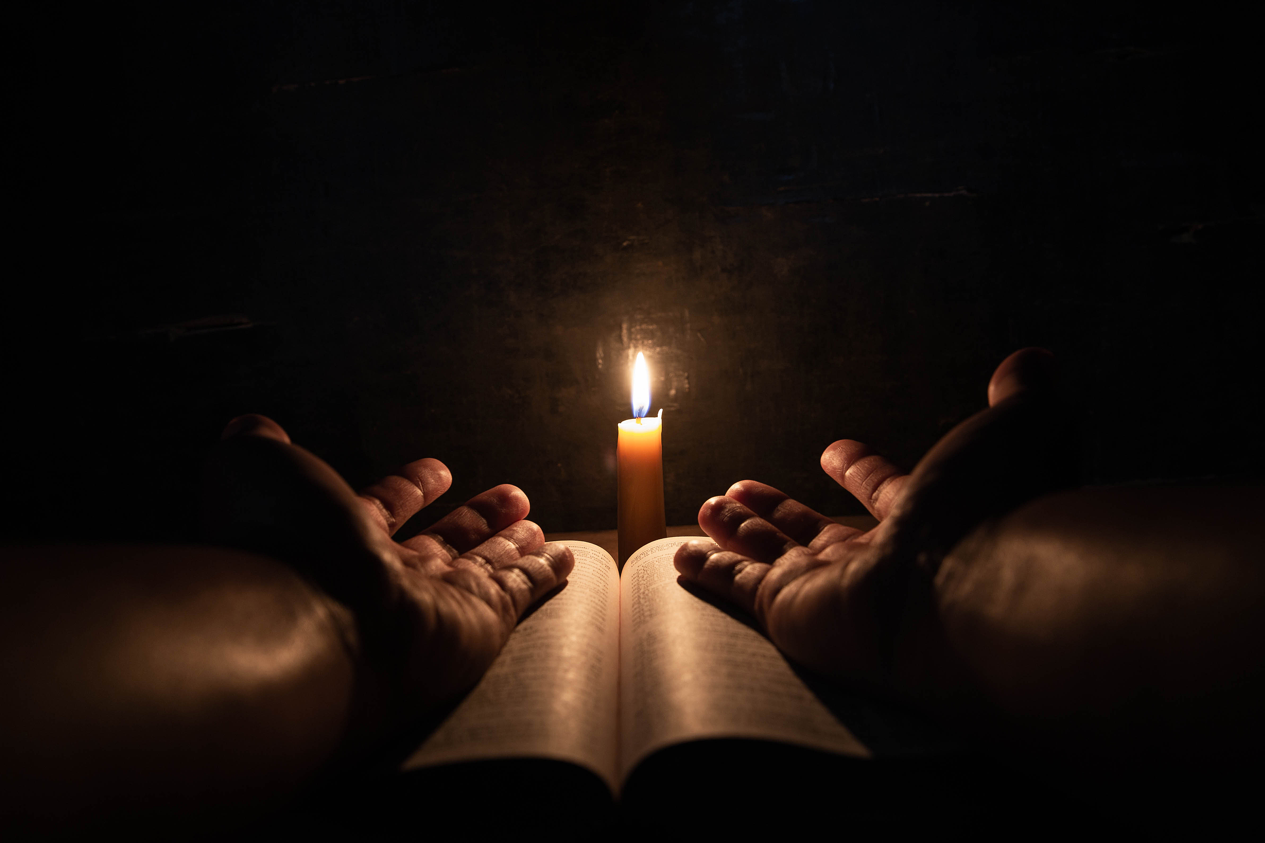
Any idea how far the lit candle seen at (642,470) is from the open book seen at (631,678)? Use a full sentence. As the crow flies, the lit candle seen at (642,470) to the open book seen at (631,678) is 143 millimetres.
I'm checking: the lit candle seen at (642,470) further than 200 millimetres from the camera? yes
Along the viewing direction, how far away is the open book seen at (631,678)? Use a full sentence. The open book seen at (631,678) appears at a camera distance of 332 millimetres.
For this image, determine the depth of the point at (814,359). Use a full sentence. The camera is separated from the point at (814,359) by 540 millimetres.
How far do you reckon the point at (814,359) is from the point at (525,118)? Use a full sentence. The segment joining the point at (814,359) and the point at (525,118) has a length of 258 millimetres.
Tell me how far into the scene the point at (1060,329) sits, measured from the camera. Tell me briefly. The point at (1060,329) is at a depth of 532 millimetres.
distance from camera to the point at (525,118)? Use a full sentence. The distance between the lens and the point at (525,118) is 509 millimetres.
